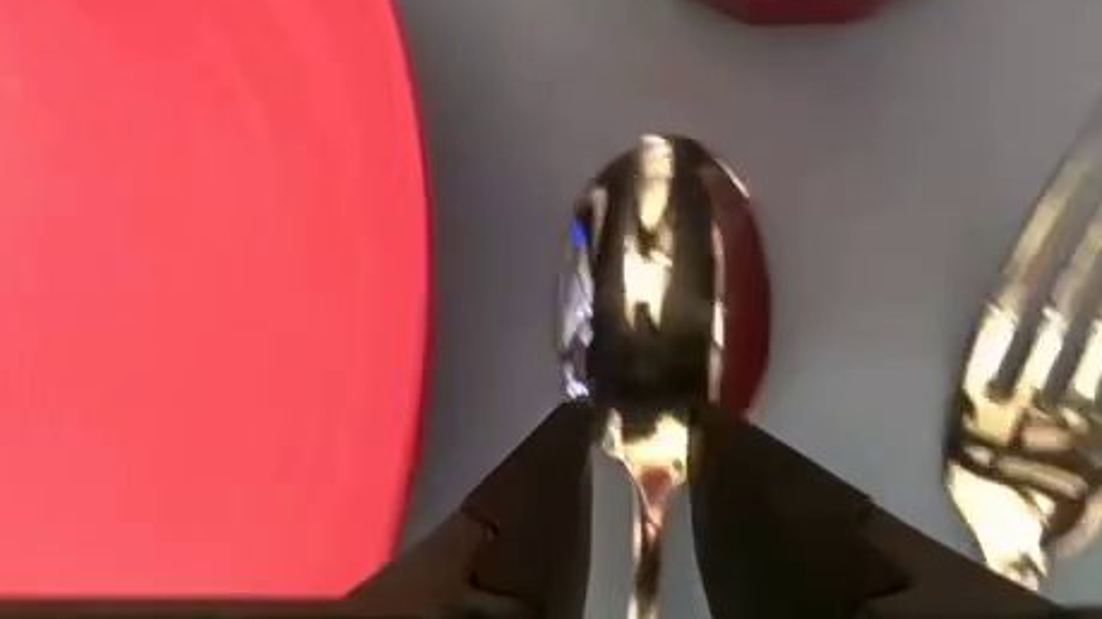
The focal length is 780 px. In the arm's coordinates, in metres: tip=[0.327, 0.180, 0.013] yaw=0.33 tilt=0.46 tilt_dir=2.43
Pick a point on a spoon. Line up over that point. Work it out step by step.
Spoon: at (654, 265)
Going straight down, the gripper lands at: (661, 430)
Gap right in the image ≈ -0.001 m
Gap up in the image ≈ 0.025 m
Image right, in the arm's axes = (cos(yaw), sin(yaw)) = (cos(0.33), sin(0.33)) = (0.946, 0.324)
Image up, in the arm's axes = (-sin(yaw), cos(yaw)) = (-0.324, 0.946)
Move = gap right × image right + gap up × image up = -0.001 × (0.946, 0.324) + 0.025 × (-0.324, 0.946) = (-0.009, 0.023) m
Goal = tip + move = (0.327, 0.180) + (-0.009, 0.023) = (0.318, 0.203) m
Length of the move = √((-0.009)² + 0.023²) = 0.025 m
Lined up before the move (within 0.02 m)? 0.025 ≥ 0.02, so no
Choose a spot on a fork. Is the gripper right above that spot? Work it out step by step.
Fork: at (1079, 327)
Going straight down, the gripper lands at: (661, 430)
Gap right in the image ≈ 0.064 m
Gap up in the image ≈ 0.015 m
Image right, in the arm's axes = (cos(yaw), sin(yaw)) = (cos(0.33), sin(0.33)) = (0.946, 0.324)
Image up, in the arm's axes = (-sin(yaw), cos(yaw)) = (-0.324, 0.946)
Move = gap right × image right + gap up × image up = 0.064 × (0.946, 0.324) + 0.015 × (-0.324, 0.946) = (0.056, 0.035) m
Goal = tip + move = (0.327, 0.180) + (0.056, 0.035) = (0.383, 0.215) m
Length of the move = √(0.056² + 0.035²) = 0.066 m
Lined up (within 0.02 m)? 0.066 ≥ 0.02, so no
